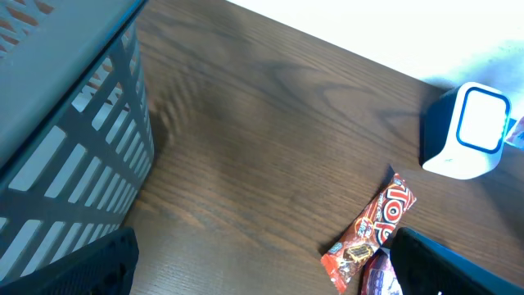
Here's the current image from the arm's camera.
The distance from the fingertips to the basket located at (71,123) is 10.7 cm.
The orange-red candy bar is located 29.6 cm from the end effector's fingertips.
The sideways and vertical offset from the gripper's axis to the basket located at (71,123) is 9.1 cm to the left and 2.7 cm up.
